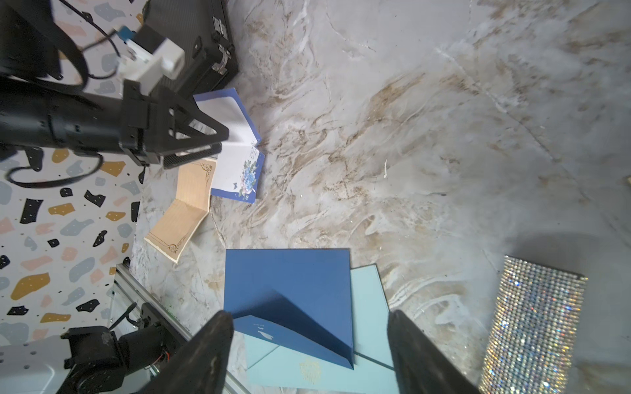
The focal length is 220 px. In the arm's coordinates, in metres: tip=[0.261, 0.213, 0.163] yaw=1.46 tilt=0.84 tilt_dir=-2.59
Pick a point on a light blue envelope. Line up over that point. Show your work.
Light blue envelope: at (279, 367)
Going straight down, the gripper lands at: (398, 273)
Error right in the picture ≈ -0.154 m
Error up in the picture ≈ -0.123 m
Picture right, in the arm's axes = (cos(yaw), sin(yaw)) = (cos(1.46), sin(1.46)) = (0.111, 0.994)
Picture up, in the arm's axes = (-sin(yaw), cos(yaw)) = (-0.994, 0.111)
Move = error right × picture right + error up × picture up = -0.154 × (0.111, 0.994) + (-0.123) × (-0.994, 0.111) = (0.105, -0.167) m
Goal = tip + move = (0.261, 0.213) + (0.105, -0.167) = (0.366, 0.046) m
Distance to move = √(0.105² + (-0.167)²) = 0.197 m
Lined up before the move (within 0.02 m)? 0.197 ≥ 0.02, so no
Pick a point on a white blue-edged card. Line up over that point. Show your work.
White blue-edged card: at (240, 159)
Going straight down, the gripper lands at: (398, 273)
Error right in the picture ≈ -0.236 m
Error up in the picture ≈ 0.147 m
Picture right, in the arm's axes = (cos(yaw), sin(yaw)) = (cos(1.46), sin(1.46)) = (0.111, 0.994)
Picture up, in the arm's axes = (-sin(yaw), cos(yaw)) = (-0.994, 0.111)
Move = error right × picture right + error up × picture up = -0.236 × (0.111, 0.994) + 0.147 × (-0.994, 0.111) = (-0.172, -0.218) m
Goal = tip + move = (0.261, 0.213) + (-0.172, -0.218) = (0.089, -0.005) m
Distance to move = √((-0.172)² + (-0.218)²) = 0.278 m
Lined up before the move (within 0.02 m)? 0.278 ≥ 0.02, so no
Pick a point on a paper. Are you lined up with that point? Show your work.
Paper: at (288, 288)
Going straight down, the gripper lands at: (398, 273)
Error right in the picture ≈ -0.139 m
Error up in the picture ≈ -0.030 m
Picture right, in the arm's axes = (cos(yaw), sin(yaw)) = (cos(1.46), sin(1.46)) = (0.111, 0.994)
Picture up, in the arm's axes = (-sin(yaw), cos(yaw)) = (-0.994, 0.111)
Move = error right × picture right + error up × picture up = -0.139 × (0.111, 0.994) + (-0.030) × (-0.994, 0.111) = (0.014, -0.141) m
Goal = tip + move = (0.261, 0.213) + (0.014, -0.141) = (0.275, 0.072) m
Distance to move = √(0.014² + (-0.141)²) = 0.142 m
Lined up (within 0.02 m)? 0.142 ≥ 0.02, so no
